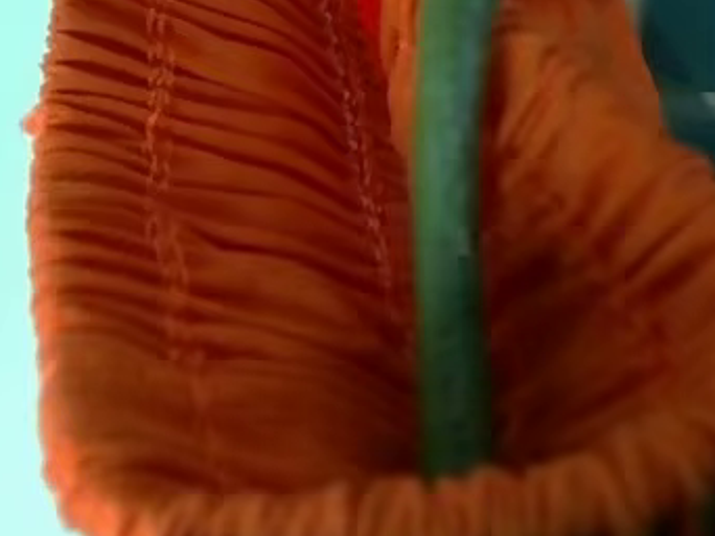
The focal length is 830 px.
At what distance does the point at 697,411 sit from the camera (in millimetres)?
91

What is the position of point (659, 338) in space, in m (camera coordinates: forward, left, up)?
(0.104, -0.037, -0.008)

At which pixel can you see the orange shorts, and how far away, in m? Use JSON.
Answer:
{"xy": [212, 172], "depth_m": 0.135}

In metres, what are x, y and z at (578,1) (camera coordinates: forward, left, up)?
(0.141, -0.038, 0.046)

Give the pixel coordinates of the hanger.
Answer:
(458, 107)

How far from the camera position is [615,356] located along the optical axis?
0.349 feet

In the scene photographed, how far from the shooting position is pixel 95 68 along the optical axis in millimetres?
139

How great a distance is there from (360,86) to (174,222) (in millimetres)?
46

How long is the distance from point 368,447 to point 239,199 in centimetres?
4.5

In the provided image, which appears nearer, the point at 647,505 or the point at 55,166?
the point at 647,505

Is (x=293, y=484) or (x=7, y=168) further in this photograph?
(x=7, y=168)

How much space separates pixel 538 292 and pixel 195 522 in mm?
57

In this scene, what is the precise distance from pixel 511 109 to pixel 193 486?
0.067 metres

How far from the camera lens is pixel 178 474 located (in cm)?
10.3

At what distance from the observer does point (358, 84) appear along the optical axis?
0.502ft

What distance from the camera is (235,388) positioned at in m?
0.117

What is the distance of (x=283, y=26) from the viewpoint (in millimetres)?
152

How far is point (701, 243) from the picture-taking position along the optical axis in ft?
0.345

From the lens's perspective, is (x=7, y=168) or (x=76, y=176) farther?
(x=7, y=168)
